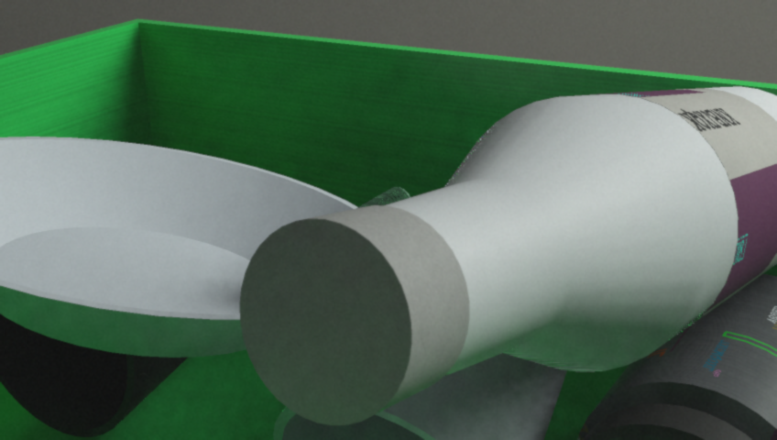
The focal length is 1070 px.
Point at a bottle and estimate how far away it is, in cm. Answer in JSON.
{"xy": [523, 251], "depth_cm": 17.6}
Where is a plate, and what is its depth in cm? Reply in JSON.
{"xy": [136, 242], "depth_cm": 34.7}
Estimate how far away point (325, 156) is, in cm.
46.5
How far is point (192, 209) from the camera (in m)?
0.371
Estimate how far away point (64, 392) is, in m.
0.402
